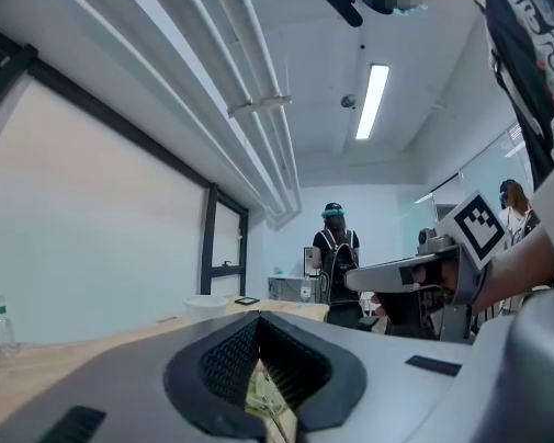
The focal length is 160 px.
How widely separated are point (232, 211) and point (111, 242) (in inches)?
59.33

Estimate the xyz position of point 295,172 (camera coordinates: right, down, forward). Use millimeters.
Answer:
(222, -574, 1917)

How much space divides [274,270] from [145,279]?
98.86 inches

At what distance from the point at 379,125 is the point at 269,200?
8.289 ft

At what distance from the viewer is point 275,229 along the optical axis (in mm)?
3338

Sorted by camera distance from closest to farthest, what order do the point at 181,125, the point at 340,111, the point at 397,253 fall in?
the point at 181,125, the point at 340,111, the point at 397,253

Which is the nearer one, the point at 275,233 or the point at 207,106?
the point at 207,106

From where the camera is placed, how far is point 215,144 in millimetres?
1165

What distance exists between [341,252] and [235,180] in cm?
114.8

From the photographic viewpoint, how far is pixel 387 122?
8.433 feet

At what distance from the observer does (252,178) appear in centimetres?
199.5

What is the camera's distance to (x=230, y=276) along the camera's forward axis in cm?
195.0

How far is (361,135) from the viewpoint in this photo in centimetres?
226.4

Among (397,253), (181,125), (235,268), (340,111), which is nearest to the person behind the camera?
(181,125)

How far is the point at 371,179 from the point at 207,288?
353.2 cm

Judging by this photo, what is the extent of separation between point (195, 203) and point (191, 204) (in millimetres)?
65

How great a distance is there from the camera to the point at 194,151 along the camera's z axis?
42.85 inches

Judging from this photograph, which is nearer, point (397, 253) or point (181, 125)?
point (181, 125)

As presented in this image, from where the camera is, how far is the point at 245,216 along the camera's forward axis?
2.377 m

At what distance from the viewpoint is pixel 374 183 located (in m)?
3.184

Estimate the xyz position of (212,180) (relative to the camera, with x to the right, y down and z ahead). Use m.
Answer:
(-0.631, -0.415, 1.537)

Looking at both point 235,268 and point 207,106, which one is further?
point 235,268

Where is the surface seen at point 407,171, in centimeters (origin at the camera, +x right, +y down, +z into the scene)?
(281.0, -109.7, 307.2)
